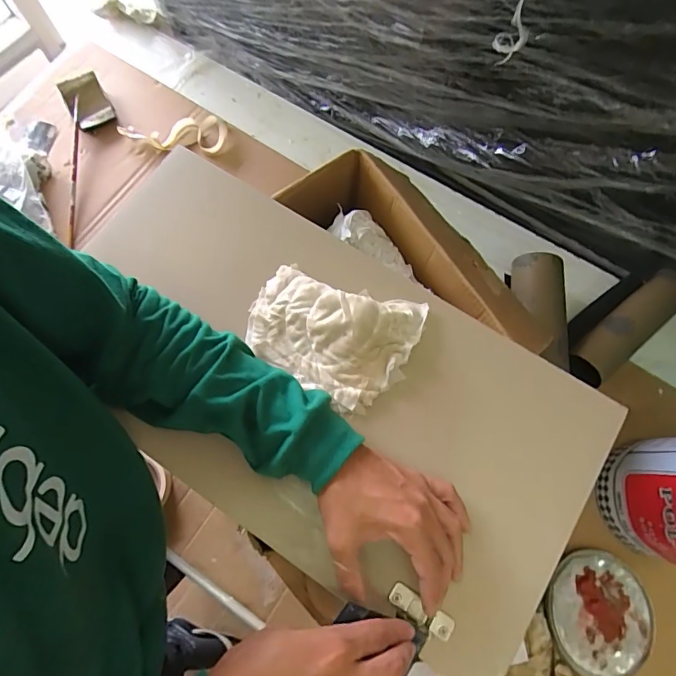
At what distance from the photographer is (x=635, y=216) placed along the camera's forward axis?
632 mm

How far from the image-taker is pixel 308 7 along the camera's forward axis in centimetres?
64.8

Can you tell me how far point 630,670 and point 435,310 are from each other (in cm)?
55.3

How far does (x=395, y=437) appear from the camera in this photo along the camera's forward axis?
0.44 m

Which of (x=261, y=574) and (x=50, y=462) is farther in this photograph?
(x=261, y=574)

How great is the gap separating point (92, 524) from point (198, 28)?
0.94 meters

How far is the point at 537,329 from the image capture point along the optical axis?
0.61 meters

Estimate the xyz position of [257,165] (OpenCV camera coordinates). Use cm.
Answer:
(-15.0, -32.3, 82.2)

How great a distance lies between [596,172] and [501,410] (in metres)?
0.39

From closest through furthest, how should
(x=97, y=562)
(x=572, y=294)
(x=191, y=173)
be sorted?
(x=97, y=562) < (x=191, y=173) < (x=572, y=294)

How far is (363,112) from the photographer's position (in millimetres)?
849

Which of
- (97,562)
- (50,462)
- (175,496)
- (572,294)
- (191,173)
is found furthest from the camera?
(572,294)

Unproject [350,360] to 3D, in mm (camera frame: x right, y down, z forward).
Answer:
(13, 23, 450)

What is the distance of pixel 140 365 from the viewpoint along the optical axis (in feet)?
1.26

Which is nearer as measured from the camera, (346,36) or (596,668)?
(596,668)

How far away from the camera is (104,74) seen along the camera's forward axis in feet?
2.79

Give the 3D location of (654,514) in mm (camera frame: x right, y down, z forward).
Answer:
(387, 215, 537)

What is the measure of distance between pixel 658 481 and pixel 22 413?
65.9 cm

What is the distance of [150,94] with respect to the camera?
0.82 m

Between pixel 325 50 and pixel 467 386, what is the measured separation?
581 mm

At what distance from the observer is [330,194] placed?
1.920 feet

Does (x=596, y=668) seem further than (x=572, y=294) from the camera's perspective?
No

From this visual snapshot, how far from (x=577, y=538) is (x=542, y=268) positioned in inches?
15.50
